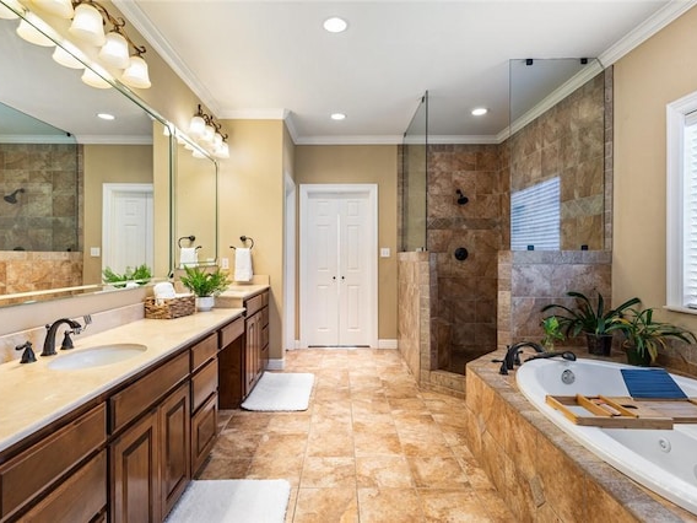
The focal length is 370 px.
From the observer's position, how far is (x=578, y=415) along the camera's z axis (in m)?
1.53

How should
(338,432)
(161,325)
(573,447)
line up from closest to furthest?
(573,447) < (161,325) < (338,432)

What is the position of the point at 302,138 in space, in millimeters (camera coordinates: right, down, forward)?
(-573, -1522, 4542)

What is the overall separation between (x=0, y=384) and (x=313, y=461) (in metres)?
1.58

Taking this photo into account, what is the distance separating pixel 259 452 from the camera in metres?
2.25

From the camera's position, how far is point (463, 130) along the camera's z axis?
436 cm

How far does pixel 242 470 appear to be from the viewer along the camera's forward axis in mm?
2047

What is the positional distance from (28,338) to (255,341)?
1.87 metres

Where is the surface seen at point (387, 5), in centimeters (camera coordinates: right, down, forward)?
(22, -149, 216)

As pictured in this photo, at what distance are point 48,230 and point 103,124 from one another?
656mm

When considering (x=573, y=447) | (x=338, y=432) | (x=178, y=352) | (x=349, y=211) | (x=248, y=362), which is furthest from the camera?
(x=349, y=211)

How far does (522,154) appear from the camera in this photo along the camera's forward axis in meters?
3.42

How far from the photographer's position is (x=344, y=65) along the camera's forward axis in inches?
112

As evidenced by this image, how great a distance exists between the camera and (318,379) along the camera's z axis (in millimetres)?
3548

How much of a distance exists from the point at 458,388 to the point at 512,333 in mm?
743

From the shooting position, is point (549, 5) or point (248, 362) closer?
point (549, 5)

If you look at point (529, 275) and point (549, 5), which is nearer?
point (549, 5)

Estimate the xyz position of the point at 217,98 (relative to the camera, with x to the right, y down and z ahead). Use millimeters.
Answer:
(-1218, -1512, 3399)

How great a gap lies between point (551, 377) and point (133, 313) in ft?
8.27

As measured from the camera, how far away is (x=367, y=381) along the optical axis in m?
3.53

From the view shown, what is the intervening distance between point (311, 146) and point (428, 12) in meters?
2.56

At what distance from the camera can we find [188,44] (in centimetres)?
251

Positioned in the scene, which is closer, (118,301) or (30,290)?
(30,290)
